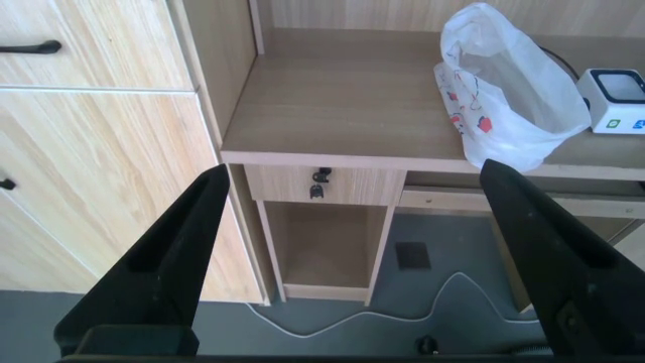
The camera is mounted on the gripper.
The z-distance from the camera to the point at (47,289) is 0.931 m.
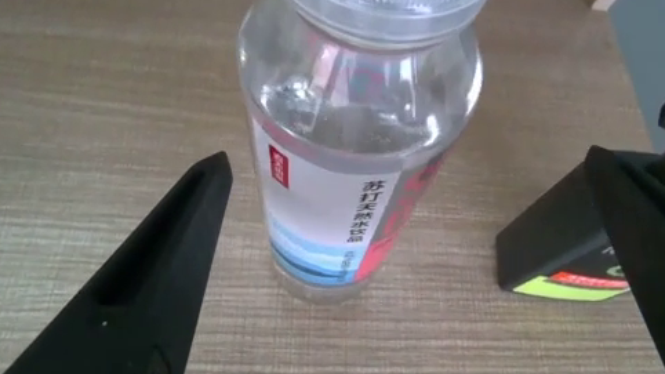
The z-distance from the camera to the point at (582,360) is 0.232 m.
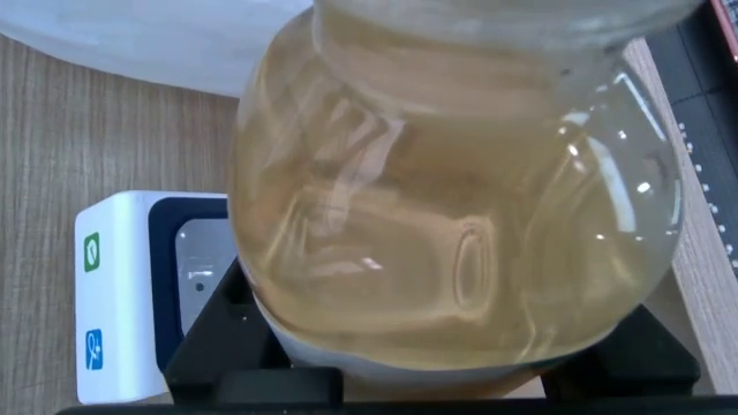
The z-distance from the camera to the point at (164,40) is 0.228 m.
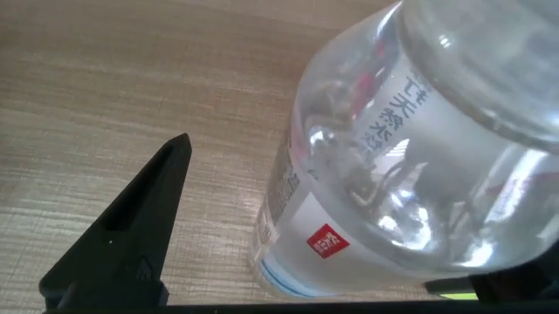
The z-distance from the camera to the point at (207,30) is 0.267 m.
